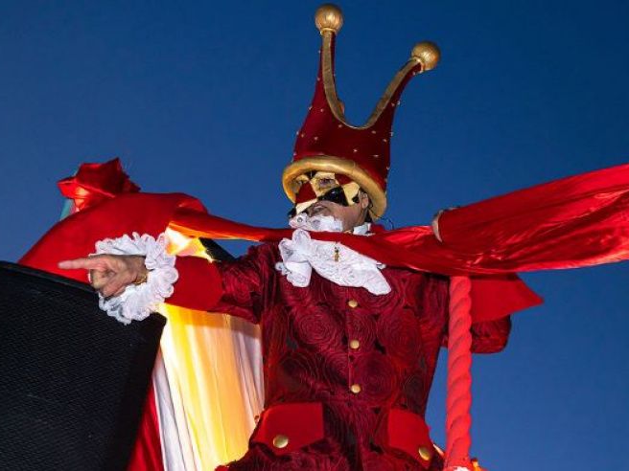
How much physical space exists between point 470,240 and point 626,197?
492 mm

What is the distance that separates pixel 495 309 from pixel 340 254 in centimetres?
56

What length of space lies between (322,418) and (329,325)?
1.04 feet

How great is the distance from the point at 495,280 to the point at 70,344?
140cm

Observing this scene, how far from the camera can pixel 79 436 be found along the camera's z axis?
283 centimetres

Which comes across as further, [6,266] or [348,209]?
[348,209]

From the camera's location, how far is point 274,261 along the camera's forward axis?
339 cm

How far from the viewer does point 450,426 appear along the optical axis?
313 cm

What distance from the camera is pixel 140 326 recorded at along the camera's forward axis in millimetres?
3031

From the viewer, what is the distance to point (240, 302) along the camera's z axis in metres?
3.34

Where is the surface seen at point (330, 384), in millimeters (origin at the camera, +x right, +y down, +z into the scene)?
(48, 449, 3113)

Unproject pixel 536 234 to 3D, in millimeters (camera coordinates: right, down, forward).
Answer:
(668, -4, 3104)

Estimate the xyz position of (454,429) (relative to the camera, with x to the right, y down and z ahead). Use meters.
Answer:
(0.42, 0.59, 3.11)

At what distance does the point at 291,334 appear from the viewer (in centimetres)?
323

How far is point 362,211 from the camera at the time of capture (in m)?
3.61

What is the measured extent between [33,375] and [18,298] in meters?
0.22

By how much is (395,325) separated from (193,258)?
671 mm

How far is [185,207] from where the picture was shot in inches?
140

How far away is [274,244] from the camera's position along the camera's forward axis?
346 centimetres

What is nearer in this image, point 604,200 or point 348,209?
point 604,200
